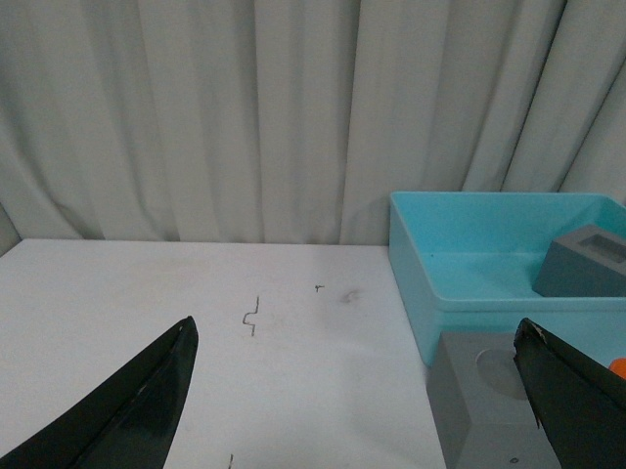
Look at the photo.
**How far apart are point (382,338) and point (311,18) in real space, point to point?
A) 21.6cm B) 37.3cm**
B)

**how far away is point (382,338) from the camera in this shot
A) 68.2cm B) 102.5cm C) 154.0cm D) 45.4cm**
D)

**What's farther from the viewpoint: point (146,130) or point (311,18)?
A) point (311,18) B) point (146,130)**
B)

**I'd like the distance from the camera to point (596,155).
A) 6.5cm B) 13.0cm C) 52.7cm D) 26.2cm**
C)

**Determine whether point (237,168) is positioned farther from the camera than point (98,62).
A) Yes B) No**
A)

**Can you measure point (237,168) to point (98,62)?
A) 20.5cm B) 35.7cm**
A)

